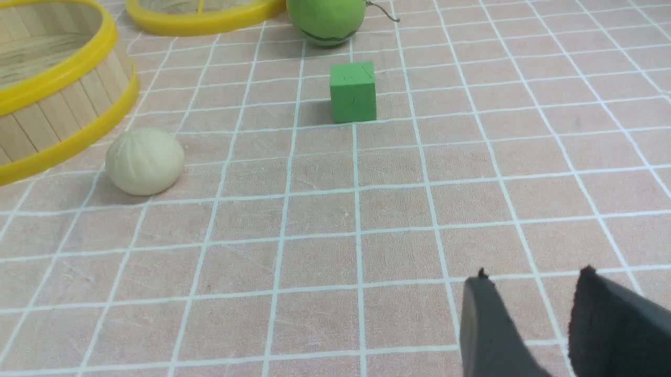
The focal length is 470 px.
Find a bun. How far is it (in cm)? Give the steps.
Pixel: (144, 161)
Edge pixels: (145, 127), (145, 196)
Size in pixels = 196 - 127 = 69 px
Real size ≈ 4.8 cm
Depth = focal length × real size / size in pixels = 470 × 4.8 / 69 = 32.7 cm
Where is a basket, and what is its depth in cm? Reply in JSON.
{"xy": [63, 109], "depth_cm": 36.5}
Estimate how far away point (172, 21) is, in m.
0.522
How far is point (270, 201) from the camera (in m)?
0.324
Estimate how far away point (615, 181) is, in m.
0.306
